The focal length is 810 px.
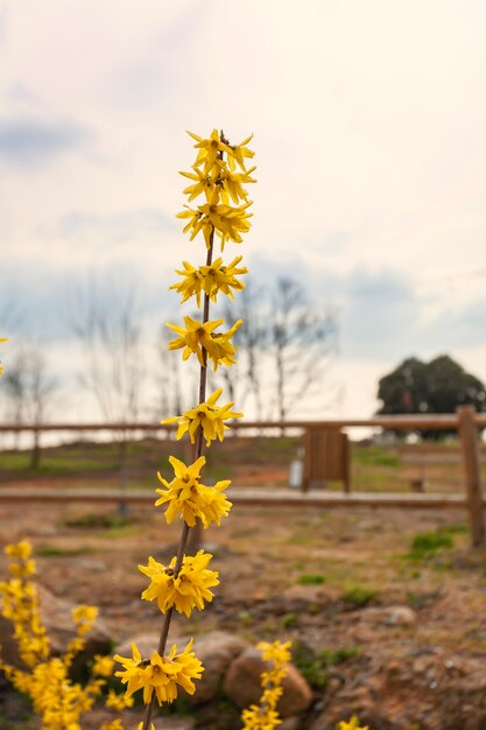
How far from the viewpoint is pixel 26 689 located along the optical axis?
396 cm

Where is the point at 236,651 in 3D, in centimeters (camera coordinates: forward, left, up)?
(448, 4, -158)

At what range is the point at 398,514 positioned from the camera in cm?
994

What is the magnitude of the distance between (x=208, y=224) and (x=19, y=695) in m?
3.93

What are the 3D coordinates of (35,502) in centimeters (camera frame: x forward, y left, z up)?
(773, 197, -130)

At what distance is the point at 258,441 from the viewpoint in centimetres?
1355

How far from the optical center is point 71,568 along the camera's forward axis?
6.73 m

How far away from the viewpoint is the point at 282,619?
5.11 meters

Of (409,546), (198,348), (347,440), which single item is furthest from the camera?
(347,440)

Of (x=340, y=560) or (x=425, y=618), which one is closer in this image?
(x=425, y=618)

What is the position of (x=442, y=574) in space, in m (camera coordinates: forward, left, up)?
(5.82, -1.43, -1.50)

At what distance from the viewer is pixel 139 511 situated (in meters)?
11.4

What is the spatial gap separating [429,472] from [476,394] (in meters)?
9.64

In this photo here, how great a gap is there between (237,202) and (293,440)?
16548mm

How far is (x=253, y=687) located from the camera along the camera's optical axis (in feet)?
13.7

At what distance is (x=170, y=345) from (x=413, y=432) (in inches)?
762

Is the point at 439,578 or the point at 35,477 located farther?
the point at 35,477

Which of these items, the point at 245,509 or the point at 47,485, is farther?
the point at 47,485

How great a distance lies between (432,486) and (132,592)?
890 centimetres

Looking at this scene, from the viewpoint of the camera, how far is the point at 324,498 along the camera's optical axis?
23.0ft

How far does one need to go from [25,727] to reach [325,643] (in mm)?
1714

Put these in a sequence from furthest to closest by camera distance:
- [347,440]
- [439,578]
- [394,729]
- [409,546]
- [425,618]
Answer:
[347,440], [409,546], [439,578], [425,618], [394,729]

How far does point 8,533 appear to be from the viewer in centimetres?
850
